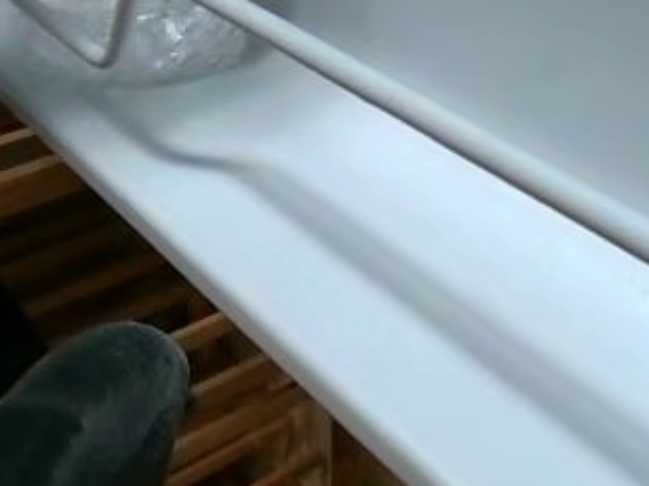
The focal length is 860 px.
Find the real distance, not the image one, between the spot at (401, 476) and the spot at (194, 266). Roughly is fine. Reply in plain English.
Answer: The spot at (401, 476) and the spot at (194, 266) are 0.06 meters apart.
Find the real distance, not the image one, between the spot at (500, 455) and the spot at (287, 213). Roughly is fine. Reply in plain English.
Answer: The spot at (500, 455) and the spot at (287, 213) are 0.07 meters apart.
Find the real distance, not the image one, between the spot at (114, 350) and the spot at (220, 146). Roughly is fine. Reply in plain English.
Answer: The spot at (114, 350) and the spot at (220, 146) are 0.10 meters apart.
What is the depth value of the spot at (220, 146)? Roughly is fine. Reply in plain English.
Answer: The spot at (220, 146) lies at roughly 0.19 meters from the camera.
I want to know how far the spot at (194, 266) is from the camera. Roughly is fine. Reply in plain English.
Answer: In camera coordinates, the spot at (194, 266) has a depth of 0.16 meters.
